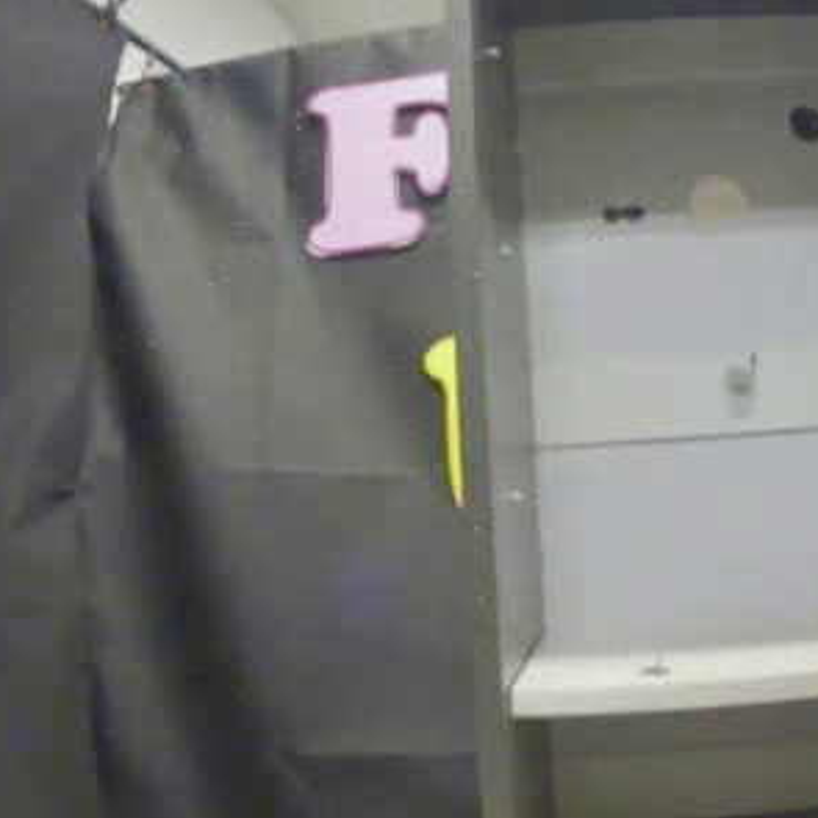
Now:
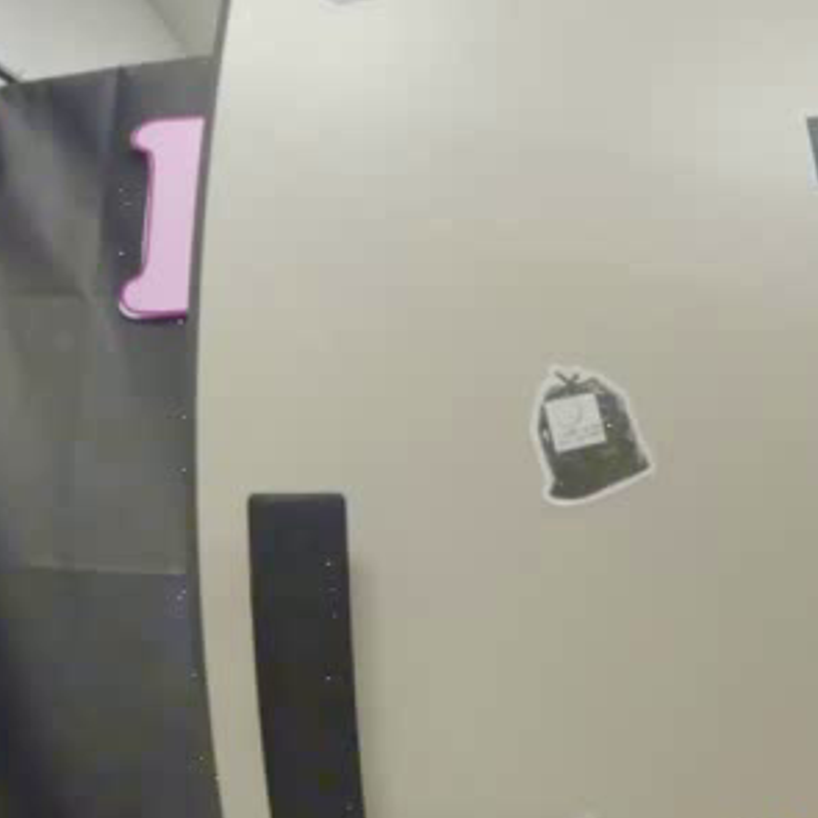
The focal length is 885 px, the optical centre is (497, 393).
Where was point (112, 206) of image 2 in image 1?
[294, 164]
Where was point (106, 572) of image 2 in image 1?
[305, 474]
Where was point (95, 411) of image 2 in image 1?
[289, 339]
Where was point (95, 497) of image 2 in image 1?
[295, 410]
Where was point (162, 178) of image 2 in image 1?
[339, 138]
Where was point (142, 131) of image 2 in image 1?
[317, 99]
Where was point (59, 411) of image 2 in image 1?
[259, 338]
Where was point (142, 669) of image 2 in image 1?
[339, 561]
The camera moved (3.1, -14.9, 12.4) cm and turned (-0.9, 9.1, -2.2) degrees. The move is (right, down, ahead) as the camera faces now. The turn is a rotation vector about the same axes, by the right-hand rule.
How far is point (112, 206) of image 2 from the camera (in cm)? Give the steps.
Same point in image 1: (294, 164)
Lens distortion: too large to triangulate
Depth ≈ 112.2 cm
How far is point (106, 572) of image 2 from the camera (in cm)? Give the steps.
Same point in image 1: (305, 474)
Lens distortion: too large to triangulate
Depth ≈ 94.5 cm
